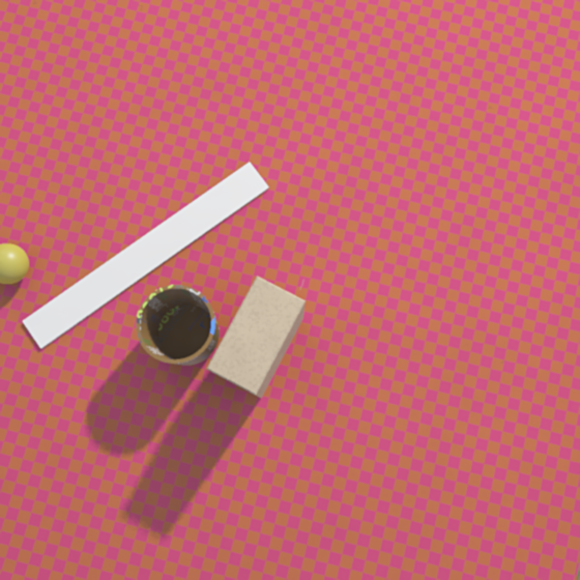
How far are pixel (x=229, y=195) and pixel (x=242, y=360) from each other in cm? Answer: 15.7 centimeters
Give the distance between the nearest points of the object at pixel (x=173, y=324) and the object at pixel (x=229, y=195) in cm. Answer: 3.0 centimeters
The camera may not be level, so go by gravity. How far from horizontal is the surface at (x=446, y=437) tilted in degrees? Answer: 0°
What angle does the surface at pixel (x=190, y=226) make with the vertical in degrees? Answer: 90°
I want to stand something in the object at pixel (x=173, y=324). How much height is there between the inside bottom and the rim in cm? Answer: 5.4 centimeters
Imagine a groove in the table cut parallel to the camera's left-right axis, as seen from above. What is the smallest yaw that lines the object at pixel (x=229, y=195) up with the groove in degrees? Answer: 36°
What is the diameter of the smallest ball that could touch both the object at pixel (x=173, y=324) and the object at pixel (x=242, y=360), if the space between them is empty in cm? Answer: 1.0 centimeters
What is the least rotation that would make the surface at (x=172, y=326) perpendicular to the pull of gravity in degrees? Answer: 0°
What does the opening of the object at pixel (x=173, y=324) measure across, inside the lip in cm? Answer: 4.7 centimeters
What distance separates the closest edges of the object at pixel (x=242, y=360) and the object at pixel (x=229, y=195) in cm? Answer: 6.6 centimeters
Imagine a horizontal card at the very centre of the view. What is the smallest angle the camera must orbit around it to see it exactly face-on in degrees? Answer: 10°
